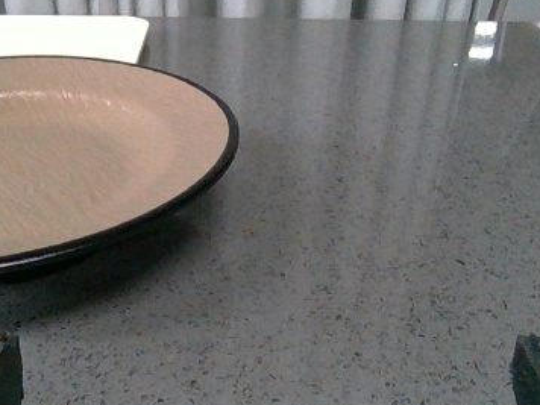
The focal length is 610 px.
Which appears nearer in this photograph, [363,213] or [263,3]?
[363,213]

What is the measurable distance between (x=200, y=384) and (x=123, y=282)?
6.5 cm

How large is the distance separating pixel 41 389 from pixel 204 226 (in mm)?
119

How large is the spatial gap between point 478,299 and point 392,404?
7.6cm

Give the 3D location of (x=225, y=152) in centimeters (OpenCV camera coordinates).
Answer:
(-1.9, -2.1, 25.6)

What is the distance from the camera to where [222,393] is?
19.9 cm

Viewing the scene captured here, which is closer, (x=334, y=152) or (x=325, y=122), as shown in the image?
(x=334, y=152)

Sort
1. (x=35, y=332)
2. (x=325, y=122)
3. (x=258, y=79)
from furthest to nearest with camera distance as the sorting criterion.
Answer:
(x=258, y=79) > (x=325, y=122) > (x=35, y=332)

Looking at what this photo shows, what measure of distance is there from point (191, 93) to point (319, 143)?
101 mm

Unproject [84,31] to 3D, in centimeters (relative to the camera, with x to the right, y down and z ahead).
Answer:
(-18.4, -17.1, 58.7)

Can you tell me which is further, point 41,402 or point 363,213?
point 363,213

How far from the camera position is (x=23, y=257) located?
18.6 cm

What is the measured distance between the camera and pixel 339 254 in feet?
0.917

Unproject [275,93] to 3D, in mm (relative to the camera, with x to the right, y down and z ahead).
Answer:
(3, -84, 473)

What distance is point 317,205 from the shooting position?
0.320 meters

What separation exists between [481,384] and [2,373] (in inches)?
6.78

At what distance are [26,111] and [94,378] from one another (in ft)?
0.637

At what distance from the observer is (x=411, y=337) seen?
0.232 metres

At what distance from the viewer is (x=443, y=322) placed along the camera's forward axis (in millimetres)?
242

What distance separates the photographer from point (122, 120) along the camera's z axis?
1.076ft

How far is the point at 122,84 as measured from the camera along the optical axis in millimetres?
344

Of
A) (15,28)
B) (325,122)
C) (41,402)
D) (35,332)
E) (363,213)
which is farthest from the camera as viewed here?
(15,28)

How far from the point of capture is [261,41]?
0.603 m
